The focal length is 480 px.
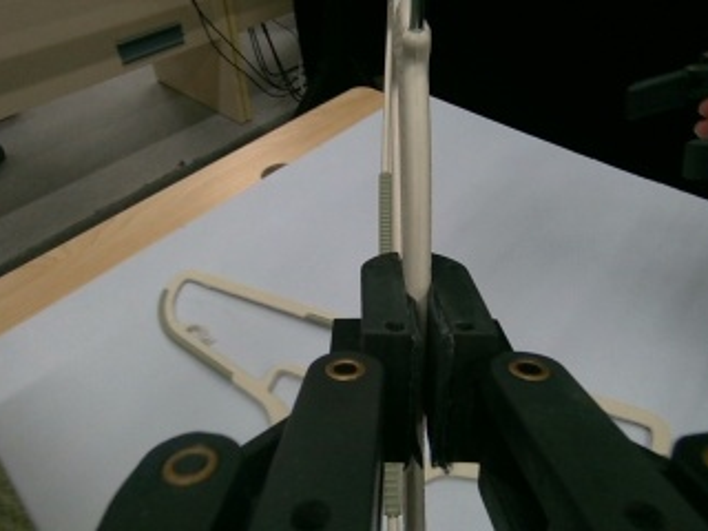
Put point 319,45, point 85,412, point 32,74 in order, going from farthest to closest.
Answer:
1. point 319,45
2. point 32,74
3. point 85,412

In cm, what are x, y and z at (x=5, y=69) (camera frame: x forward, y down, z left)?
(118.0, -48.4, 86.0)

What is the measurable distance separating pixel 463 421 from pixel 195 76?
6.486 feet

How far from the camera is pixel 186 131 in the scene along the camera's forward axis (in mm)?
1739

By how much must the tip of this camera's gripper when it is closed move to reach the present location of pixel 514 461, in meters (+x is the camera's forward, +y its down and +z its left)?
(-0.047, 0.021, -0.010)

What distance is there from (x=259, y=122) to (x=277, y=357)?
1.53 m

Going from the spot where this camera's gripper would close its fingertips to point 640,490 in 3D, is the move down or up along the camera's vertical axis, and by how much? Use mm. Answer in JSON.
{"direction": "down", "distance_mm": 17}

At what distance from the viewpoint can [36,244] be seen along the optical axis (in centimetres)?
133.6

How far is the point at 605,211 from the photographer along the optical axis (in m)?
0.50

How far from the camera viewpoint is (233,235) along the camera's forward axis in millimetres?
478

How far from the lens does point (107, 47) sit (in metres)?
1.32

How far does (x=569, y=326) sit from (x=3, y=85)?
1.41 meters

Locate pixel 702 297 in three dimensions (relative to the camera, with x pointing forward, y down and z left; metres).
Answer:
(0.418, 0.028, -0.309)

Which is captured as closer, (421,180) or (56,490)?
(421,180)

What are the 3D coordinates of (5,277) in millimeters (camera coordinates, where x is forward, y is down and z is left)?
(467, 12, 340)

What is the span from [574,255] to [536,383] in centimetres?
43.3

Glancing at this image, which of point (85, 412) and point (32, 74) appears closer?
point (85, 412)

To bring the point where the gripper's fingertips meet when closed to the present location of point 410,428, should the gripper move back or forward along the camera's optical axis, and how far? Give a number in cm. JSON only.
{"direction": "back", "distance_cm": 3.0}

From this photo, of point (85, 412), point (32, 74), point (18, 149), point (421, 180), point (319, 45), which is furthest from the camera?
point (18, 149)

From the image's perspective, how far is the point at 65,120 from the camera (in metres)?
1.80

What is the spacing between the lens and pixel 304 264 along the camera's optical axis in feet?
1.48

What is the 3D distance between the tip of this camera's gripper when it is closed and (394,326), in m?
0.03

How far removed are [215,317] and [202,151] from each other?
1376 mm

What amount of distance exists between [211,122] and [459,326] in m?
1.86

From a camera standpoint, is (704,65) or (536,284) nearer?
(704,65)

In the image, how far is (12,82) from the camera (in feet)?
3.95

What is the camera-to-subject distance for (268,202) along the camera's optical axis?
51.4cm
